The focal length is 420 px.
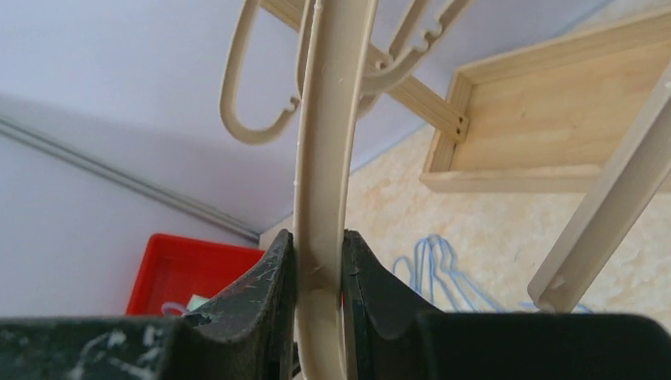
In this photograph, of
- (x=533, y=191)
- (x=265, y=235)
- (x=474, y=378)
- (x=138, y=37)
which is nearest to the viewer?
(x=474, y=378)

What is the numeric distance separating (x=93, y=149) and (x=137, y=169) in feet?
0.35

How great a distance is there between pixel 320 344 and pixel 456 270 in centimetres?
54.7

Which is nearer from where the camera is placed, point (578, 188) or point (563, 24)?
point (578, 188)

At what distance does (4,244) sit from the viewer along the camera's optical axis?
0.80 m

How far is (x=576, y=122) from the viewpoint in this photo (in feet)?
1.94

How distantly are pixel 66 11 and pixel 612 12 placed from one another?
89.4cm

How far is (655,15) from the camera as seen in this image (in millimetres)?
521

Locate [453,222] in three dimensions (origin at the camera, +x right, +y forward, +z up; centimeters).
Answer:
(19.4, 68.9, -5.3)

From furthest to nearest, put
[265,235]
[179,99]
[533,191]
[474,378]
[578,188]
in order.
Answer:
[265,235]
[179,99]
[533,191]
[578,188]
[474,378]

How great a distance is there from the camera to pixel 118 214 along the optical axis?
97.7 cm

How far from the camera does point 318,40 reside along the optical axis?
0.11 meters

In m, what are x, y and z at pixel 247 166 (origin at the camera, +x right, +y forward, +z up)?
(-0.213, 1.012, 0.058)

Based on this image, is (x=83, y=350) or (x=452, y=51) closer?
(x=83, y=350)

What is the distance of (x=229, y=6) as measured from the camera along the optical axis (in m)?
0.70

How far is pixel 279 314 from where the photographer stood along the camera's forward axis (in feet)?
0.25

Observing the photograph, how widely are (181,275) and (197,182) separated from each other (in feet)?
0.78

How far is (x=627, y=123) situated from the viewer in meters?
0.54

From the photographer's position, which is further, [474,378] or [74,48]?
[74,48]

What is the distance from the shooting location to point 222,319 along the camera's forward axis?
2.90 inches

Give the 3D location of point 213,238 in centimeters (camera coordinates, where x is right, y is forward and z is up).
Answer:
(-32.8, 112.7, -13.1)

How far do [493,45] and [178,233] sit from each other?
842 mm

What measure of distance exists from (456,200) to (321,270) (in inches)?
24.17
